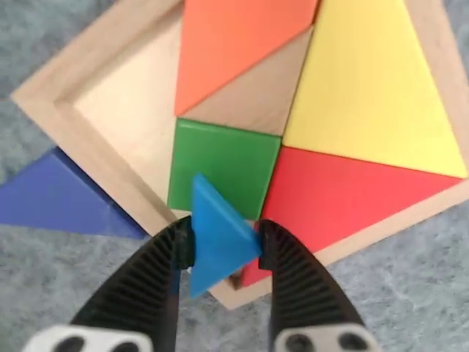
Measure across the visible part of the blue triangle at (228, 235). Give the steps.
Actual size ≈ 2.1 cm
Edge pixels: (194, 235), (257, 236)
Apparent size = √((257 - 194)² + (236 - 235)²) = 63 px
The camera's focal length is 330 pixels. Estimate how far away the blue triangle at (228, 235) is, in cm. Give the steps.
Depth = focal length · actual size / apparent size = 330 · 2.1 / 63 = 11.0 cm
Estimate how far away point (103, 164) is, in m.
0.124
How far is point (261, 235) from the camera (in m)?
0.111
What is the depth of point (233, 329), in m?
0.189
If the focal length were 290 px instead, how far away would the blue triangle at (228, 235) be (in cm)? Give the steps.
Depth = focal length · actual size / apparent size = 290 · 2.1 / 63 = 9.7 cm
